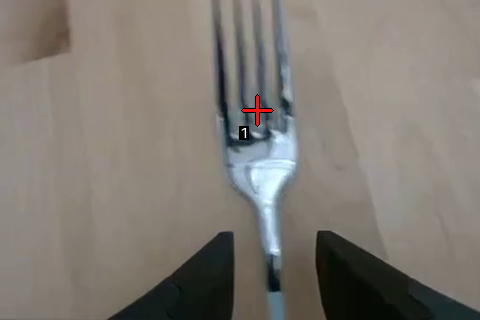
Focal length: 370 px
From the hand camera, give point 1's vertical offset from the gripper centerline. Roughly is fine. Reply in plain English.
Around 3 cm up, I think.
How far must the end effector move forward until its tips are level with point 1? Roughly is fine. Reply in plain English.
Something like 4 cm.
